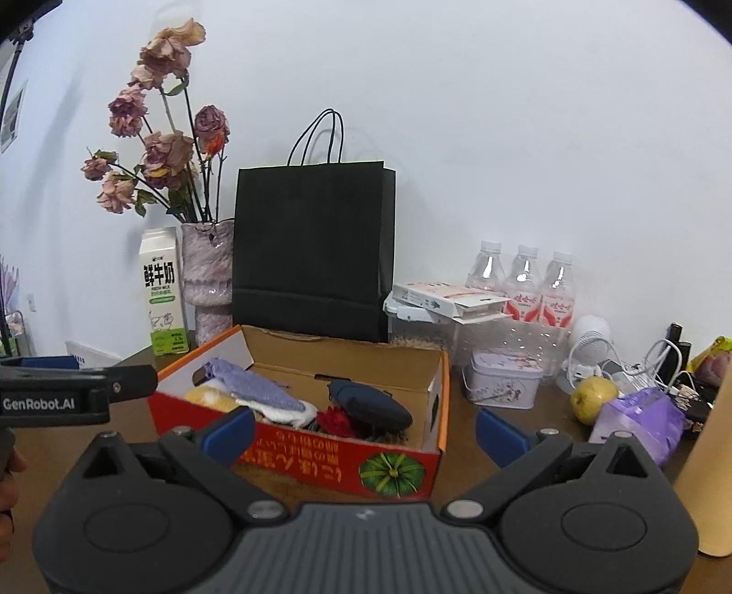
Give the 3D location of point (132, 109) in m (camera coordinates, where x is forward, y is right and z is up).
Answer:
(0.341, -0.358, 0.335)

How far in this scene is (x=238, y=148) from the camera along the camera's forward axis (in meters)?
0.576

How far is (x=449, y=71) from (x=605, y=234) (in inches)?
15.25

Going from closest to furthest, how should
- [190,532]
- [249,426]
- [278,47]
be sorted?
[190,532], [249,426], [278,47]

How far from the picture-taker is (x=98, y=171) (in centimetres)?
46.1

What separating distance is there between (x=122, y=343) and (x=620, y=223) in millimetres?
1257

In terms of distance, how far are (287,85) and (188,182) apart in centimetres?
26.9

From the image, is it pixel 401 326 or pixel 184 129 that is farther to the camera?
pixel 184 129

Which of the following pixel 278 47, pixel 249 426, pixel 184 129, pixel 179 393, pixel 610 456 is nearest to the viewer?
pixel 610 456

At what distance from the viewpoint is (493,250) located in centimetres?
49.9

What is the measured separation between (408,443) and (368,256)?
25.4 cm

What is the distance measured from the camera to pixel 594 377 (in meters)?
0.402

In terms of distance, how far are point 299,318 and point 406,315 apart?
0.167 m

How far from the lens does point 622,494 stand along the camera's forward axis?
50mm

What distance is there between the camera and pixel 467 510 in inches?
2.19

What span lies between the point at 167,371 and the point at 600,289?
2.235ft

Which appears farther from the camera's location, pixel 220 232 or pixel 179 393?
pixel 220 232

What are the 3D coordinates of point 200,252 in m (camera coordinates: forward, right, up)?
(0.518, -0.284, 0.131)

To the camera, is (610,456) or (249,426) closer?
(610,456)

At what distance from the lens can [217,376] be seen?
401 millimetres

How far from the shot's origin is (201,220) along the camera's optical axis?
0.531 metres

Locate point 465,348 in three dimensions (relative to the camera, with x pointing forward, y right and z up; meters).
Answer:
(0.521, 0.154, -0.030)

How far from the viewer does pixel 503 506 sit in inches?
2.25
